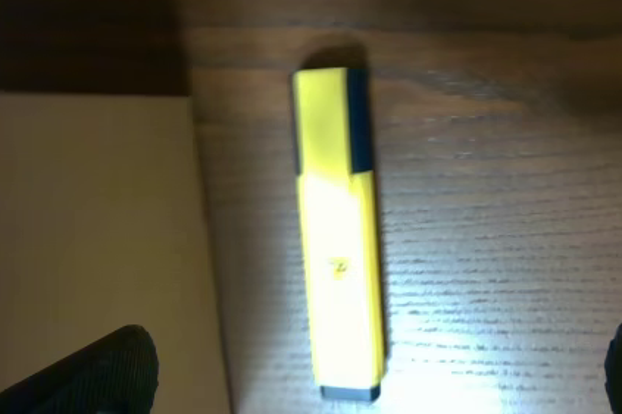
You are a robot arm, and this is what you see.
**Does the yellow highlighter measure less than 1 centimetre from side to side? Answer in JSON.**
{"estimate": false}

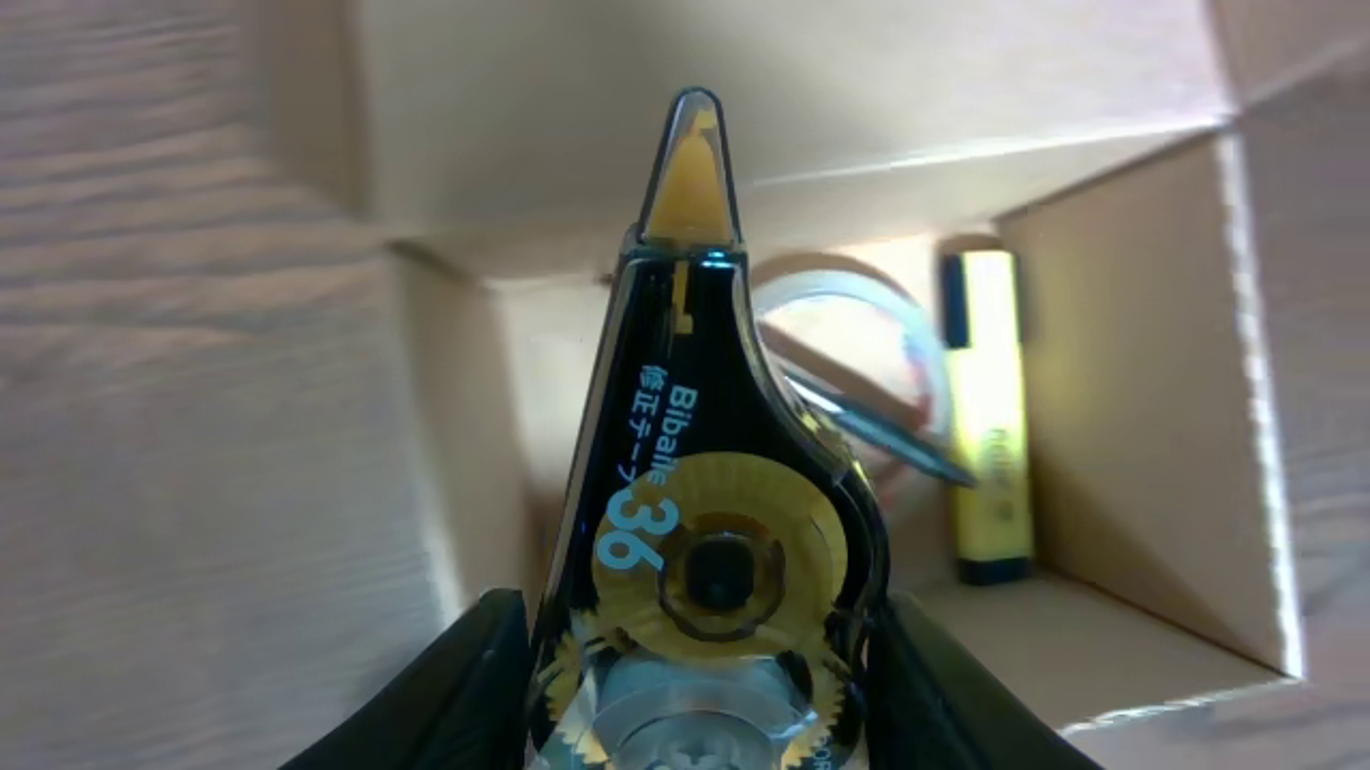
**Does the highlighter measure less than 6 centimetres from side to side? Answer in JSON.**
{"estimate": true}

